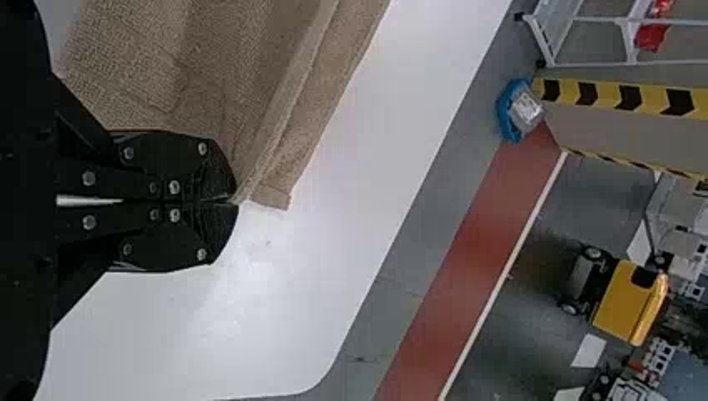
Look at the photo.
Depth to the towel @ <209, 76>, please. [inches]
9.1 inches

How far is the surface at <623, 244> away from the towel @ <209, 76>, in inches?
246.7 inches

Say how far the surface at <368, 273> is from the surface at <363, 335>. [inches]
59.7 inches

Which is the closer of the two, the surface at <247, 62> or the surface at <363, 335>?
The surface at <247, 62>

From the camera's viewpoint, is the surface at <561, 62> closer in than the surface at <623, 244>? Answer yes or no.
Yes

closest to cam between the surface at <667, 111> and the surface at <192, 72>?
The surface at <192, 72>

